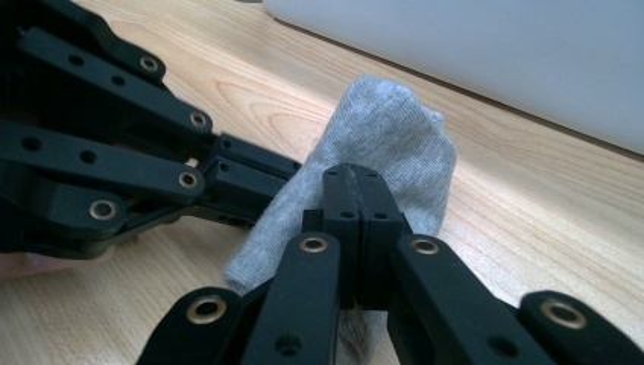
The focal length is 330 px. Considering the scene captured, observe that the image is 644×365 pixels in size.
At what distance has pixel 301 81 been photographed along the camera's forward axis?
0.617 ft

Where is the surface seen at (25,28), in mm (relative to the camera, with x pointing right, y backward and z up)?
(-77, -85, 40)

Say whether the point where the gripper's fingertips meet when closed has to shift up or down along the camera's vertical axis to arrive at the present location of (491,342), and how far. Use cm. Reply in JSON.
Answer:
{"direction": "down", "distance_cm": 1.6}

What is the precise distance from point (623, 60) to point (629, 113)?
23 mm

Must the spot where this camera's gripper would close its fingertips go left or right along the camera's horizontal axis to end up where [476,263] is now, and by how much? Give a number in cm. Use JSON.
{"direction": "right", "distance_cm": 4.7}

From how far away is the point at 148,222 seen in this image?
91 mm

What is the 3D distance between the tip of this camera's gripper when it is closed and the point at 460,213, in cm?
5.0

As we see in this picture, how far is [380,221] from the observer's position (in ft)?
0.22

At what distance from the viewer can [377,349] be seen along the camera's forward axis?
92 mm

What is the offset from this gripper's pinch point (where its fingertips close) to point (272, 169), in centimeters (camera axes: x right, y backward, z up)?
(-2.6, -0.6, 1.1)

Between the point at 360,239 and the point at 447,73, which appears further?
the point at 447,73

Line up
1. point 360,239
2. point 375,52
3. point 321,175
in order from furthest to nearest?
point 375,52
point 321,175
point 360,239

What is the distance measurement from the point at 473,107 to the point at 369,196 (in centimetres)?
11.9

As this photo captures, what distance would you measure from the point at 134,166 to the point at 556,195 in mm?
152

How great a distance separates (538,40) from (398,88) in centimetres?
8.8

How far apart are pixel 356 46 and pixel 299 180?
0.441 ft

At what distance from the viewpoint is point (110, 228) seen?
7.6cm

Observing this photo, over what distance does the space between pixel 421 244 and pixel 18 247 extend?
3.51 inches

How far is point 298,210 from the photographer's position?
0.09 metres

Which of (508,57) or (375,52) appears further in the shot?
(375,52)

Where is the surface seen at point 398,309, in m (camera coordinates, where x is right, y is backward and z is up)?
(0.016, -0.070, -0.027)

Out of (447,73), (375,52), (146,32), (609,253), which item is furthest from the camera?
(146,32)

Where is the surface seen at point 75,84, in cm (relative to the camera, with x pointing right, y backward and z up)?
(-6.3, -8.4, 2.5)

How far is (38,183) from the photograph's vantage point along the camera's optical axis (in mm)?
71

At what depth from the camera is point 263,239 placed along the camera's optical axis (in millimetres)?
78

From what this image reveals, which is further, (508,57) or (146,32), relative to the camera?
(146,32)

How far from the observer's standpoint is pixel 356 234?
6.9 centimetres
